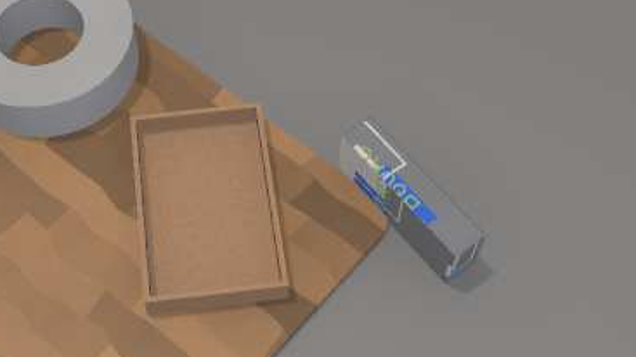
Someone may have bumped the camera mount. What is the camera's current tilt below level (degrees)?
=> 59°
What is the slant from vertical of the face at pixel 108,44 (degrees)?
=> 90°
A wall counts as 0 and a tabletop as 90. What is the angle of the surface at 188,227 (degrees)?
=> 90°
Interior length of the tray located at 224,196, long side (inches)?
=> 2.6 inches
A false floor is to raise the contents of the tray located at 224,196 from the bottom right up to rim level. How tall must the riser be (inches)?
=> 0.3 inches
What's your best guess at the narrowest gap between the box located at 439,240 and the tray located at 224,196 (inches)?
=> 1.0 inches
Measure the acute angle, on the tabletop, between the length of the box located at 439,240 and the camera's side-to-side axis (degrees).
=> 52°
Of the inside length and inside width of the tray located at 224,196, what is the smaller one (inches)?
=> 1.7 inches
